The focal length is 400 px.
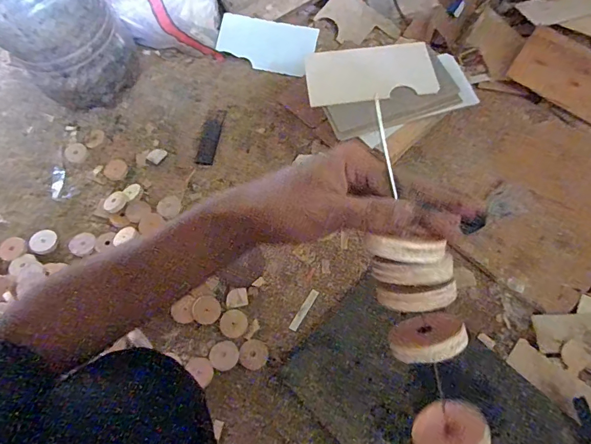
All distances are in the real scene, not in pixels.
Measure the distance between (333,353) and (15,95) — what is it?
1.066 metres

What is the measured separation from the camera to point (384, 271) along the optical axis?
9.85 inches

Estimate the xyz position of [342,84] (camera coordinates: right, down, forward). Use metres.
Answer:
(0.091, -0.268, 0.791)

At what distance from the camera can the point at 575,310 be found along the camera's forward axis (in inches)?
28.27

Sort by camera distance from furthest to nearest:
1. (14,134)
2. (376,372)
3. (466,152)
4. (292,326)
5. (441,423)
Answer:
(14,134)
(466,152)
(292,326)
(376,372)
(441,423)

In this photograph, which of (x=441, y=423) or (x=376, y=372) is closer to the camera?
(x=441, y=423)

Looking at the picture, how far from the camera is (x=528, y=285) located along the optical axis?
742 mm

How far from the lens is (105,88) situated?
98.9cm

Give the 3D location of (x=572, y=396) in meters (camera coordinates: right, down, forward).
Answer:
(0.439, 0.277, 0.641)

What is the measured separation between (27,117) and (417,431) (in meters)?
1.169

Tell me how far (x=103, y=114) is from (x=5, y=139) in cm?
24.5

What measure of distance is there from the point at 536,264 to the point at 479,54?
50.7cm

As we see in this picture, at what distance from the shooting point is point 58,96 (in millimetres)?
996

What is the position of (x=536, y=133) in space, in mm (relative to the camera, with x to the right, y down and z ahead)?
(525, -192, 883)

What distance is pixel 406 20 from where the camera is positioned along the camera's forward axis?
1.013 meters

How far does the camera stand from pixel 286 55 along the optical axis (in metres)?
1.037

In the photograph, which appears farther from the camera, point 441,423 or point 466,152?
point 466,152

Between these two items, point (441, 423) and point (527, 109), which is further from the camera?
point (527, 109)

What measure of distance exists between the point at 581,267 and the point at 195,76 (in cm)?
97.4

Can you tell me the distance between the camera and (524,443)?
2.017 ft

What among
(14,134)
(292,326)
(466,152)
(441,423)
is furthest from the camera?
(14,134)

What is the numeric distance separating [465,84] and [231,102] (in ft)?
1.765

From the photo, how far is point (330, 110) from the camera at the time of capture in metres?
0.764
